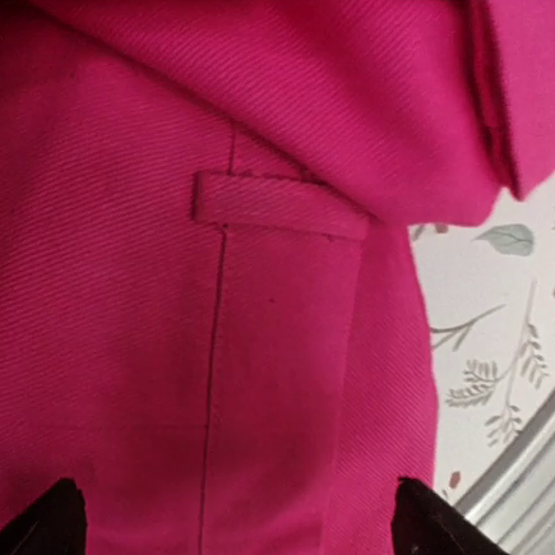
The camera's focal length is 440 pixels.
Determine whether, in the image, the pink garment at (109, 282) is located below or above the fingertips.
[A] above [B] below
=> A
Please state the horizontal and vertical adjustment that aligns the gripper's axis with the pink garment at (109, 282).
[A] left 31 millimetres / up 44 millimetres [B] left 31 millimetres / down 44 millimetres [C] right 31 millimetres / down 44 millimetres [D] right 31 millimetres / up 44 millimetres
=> A
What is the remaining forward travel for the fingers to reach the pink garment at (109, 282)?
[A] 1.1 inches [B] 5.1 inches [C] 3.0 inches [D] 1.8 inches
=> A
